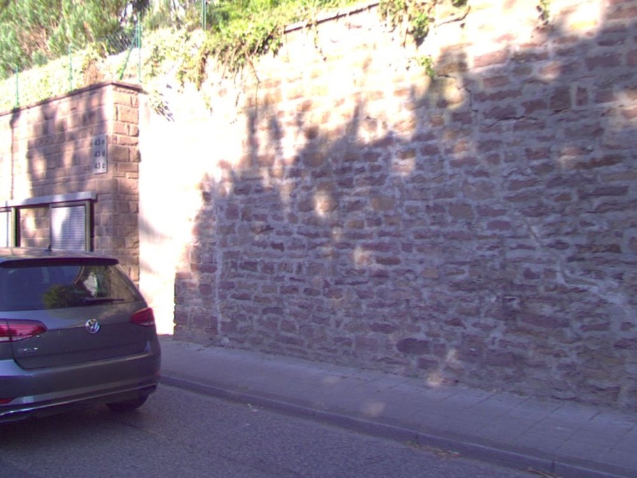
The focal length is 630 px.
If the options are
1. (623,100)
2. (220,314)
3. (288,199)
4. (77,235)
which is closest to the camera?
(623,100)

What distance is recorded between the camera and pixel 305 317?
7.33m

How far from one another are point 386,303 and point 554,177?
2096 millimetres

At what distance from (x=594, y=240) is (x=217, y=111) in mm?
4747

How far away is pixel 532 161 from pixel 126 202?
21.9ft

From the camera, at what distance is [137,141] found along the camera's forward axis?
10262mm

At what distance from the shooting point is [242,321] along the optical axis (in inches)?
315

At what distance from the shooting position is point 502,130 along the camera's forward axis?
576 cm

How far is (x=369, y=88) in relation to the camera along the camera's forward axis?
661 centimetres

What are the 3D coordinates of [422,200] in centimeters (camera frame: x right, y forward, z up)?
(103, 633, 37)

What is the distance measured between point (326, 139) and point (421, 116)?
118cm

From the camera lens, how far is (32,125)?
452 inches

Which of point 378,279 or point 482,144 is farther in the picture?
point 378,279

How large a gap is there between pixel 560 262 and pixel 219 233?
14.0 feet

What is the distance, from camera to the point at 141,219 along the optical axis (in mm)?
10345

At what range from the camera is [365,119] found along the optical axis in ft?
21.9

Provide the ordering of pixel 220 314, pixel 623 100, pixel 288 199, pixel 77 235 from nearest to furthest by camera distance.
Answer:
pixel 623 100
pixel 288 199
pixel 220 314
pixel 77 235

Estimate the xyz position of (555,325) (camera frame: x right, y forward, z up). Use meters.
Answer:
(2.02, 5.58, -0.72)

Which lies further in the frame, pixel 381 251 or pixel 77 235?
pixel 77 235

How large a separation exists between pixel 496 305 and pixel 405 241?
1.09 meters

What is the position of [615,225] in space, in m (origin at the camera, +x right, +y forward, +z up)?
(2.41, 5.29, 0.10)

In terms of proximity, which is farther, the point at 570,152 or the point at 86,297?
the point at 570,152

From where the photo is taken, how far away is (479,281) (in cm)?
598
